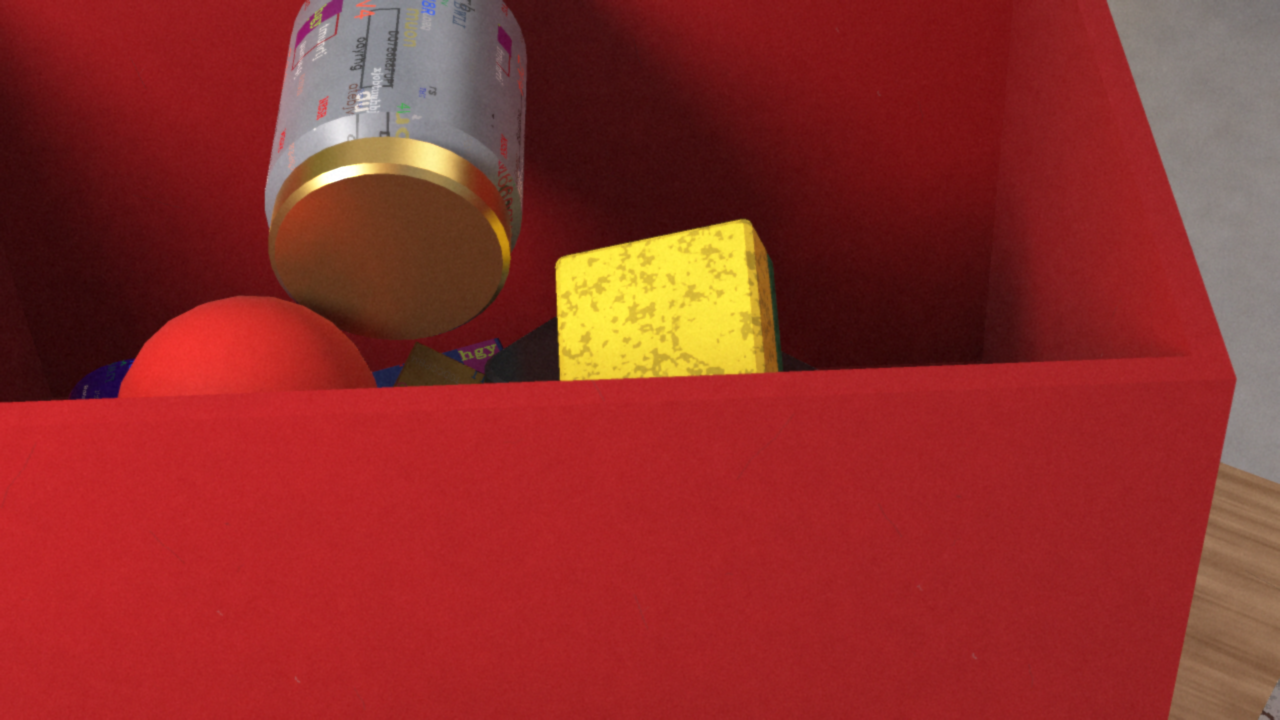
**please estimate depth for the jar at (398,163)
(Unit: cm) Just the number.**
53.4

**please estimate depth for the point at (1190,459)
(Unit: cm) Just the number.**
45.4

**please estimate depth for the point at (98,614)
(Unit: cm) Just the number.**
48.7

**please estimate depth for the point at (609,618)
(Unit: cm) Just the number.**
48.9

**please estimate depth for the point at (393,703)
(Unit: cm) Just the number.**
51.1

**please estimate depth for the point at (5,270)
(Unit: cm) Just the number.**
73.3

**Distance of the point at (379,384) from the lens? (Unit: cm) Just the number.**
71.8

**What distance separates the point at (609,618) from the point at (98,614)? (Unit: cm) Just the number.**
12.5

